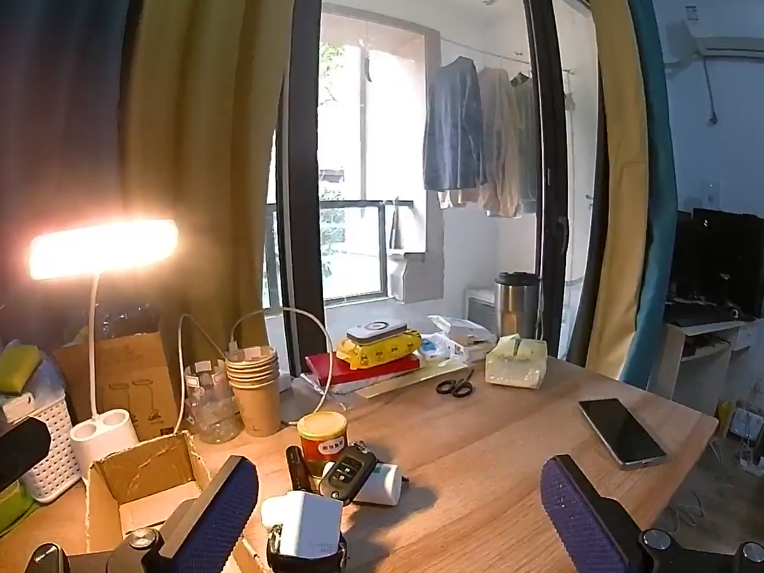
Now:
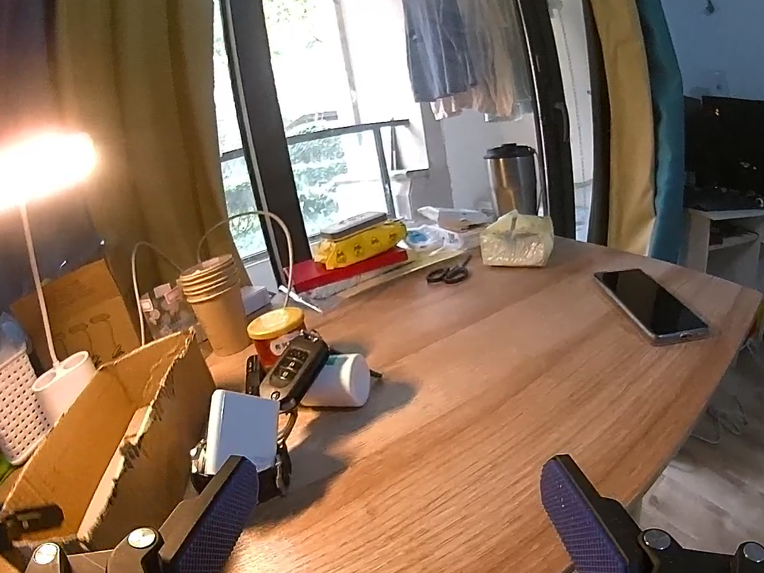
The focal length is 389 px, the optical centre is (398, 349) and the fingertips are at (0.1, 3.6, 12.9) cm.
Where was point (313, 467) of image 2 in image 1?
[362, 552]
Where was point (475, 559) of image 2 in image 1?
out of view
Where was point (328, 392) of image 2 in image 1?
[372, 493]
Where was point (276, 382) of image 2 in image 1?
[334, 483]
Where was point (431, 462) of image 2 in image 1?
[455, 552]
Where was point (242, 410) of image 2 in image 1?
[314, 508]
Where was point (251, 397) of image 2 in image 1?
[318, 497]
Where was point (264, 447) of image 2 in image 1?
[329, 536]
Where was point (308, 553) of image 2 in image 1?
out of view
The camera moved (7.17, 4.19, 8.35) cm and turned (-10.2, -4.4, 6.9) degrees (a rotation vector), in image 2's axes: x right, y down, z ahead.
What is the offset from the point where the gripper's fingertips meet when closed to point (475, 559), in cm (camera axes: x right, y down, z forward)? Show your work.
Match in image 1: out of view, so can't triangulate
Depth by eye ≈ 17.8 cm
Right of the camera ≈ 4.0 cm
Down from the camera ≈ 10.9 cm
From the fingertips = (right, down, depth) − fingertips = (4.0, 10.9, 17.8) − (0.1, 3.6, 12.9) = (3.9, 7.3, 4.9) cm
Between the fingers? no
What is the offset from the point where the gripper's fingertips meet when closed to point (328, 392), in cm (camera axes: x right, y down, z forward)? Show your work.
Match in image 1: (372, 493)
Lens distortion: small
Corrected for the turn = (372, 493) rotated by (10.2, 4.4, -6.9) degrees = (415, 419)
Parallax in x = 415 − 328 = 87 px
Pixels from centre = 415 − 398 = 17 px
Depth = (focal length × move right − pixels from centre × move ahead) / parallax = (389 × 7.17 − 17 × 8.35) / 87 = (2789.13 − 141.95) / 87 = 2647.18 / 87 = 30.4 cm
Right of the camera = (x − centre x) × depth / focal length = (328 − 398) × 30.4 / 389 = -5.5 cm
Down from the camera = (y − centre y) × depth / focal length = (392 − 349) × 30.4 / 389 = 3.4 cm
From the fingertips = (right, down, depth) − fingertips = (-5.5, 3.4, 30.4) − (0.1, 3.6, 12.9) = (-5.6, -0.2, 17.5) cm
Between the fingers? no
